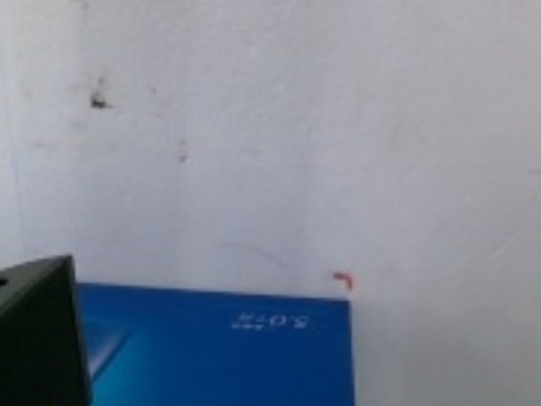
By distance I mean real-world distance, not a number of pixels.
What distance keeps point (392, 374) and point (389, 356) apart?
0.01m

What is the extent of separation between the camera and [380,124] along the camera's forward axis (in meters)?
0.29

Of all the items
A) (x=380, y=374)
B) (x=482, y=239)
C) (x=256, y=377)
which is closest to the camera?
(x=256, y=377)

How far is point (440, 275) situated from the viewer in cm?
30.2

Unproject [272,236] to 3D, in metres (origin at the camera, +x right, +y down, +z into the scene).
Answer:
(0.001, 0.016, 0.304)

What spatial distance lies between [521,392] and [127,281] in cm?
20.3

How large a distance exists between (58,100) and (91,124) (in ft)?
0.05

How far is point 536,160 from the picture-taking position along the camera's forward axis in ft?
0.93

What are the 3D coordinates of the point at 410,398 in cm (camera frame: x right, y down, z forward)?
(7.1, 9.9, 32.0)

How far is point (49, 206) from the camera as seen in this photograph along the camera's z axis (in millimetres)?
309

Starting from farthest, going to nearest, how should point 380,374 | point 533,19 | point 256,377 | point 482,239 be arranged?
point 380,374 > point 482,239 > point 533,19 > point 256,377

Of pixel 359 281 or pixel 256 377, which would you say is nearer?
pixel 256 377

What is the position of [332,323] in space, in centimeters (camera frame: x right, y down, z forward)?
(2.7, 5.3, 28.2)

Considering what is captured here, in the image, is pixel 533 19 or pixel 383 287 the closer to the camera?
pixel 533 19

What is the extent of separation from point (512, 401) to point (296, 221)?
0.15 meters

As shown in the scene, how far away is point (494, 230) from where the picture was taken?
0.29 meters

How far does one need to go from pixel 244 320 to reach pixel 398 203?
0.284 ft

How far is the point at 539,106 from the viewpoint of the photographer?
0.28m

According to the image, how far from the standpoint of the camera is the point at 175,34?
285 mm

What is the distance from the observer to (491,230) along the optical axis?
0.29 metres

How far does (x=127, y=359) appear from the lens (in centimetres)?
24.7

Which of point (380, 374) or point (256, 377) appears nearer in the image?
point (256, 377)

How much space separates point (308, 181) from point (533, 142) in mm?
102
